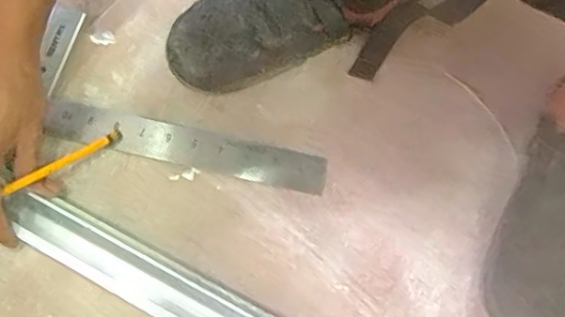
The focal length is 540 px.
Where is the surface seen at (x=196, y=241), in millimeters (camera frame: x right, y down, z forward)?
(-74, 71, 467)

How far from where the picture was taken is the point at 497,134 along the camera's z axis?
1.691 ft

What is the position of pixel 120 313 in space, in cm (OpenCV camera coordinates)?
(-13.2, 12.7, 44.1)

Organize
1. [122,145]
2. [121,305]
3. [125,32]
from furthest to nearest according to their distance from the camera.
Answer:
[125,32] > [122,145] > [121,305]

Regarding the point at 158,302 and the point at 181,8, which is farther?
the point at 181,8

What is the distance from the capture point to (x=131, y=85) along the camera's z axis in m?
0.523

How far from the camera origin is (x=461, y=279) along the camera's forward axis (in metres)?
0.477

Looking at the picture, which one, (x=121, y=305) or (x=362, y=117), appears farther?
(x=362, y=117)

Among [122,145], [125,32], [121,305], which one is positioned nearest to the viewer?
[121,305]

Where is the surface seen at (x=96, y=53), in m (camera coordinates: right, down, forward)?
(-0.190, -0.107, 0.536)

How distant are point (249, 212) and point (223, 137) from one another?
76 mm

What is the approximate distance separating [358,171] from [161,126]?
0.189m

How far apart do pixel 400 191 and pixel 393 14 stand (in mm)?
177

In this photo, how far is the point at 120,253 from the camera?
0.457m

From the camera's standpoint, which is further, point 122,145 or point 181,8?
point 181,8

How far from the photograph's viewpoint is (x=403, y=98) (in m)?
0.536

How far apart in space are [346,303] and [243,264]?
91mm

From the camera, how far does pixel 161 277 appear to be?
1.482 feet

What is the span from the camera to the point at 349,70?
54.6 centimetres

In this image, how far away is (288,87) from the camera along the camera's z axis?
0.534 m

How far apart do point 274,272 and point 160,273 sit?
0.096 m

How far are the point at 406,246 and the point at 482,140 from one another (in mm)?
124

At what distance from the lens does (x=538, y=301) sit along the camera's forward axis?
436 mm
